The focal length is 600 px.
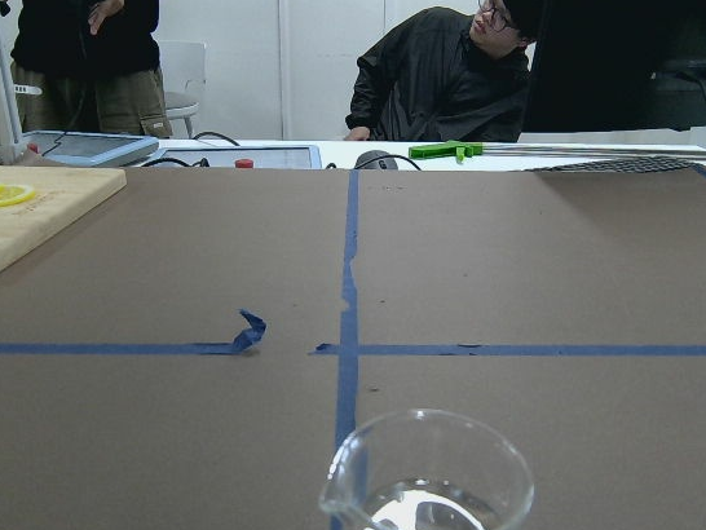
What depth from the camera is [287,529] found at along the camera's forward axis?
0.213 m

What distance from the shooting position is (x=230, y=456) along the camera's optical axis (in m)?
0.247

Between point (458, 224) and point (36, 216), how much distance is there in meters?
0.341

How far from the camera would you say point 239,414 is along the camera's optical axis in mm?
273

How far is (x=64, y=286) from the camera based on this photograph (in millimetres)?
395

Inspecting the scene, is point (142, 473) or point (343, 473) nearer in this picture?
point (343, 473)

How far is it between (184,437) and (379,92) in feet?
4.722

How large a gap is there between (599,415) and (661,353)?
0.077 m

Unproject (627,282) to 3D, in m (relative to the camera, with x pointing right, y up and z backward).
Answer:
(0.190, -0.012, -0.409)

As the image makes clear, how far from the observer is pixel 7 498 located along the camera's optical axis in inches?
8.86

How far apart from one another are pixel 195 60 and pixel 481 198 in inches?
75.32

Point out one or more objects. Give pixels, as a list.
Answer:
- beaker (424, 495)

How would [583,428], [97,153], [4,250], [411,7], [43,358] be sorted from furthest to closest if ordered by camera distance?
[411,7] > [97,153] > [4,250] > [43,358] > [583,428]

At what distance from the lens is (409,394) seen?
0.287m

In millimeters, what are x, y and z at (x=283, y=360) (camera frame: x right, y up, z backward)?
(-36, -50, -315)

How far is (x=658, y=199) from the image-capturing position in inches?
23.40

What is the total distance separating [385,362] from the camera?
0.313 metres

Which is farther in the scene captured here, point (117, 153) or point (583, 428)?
point (117, 153)
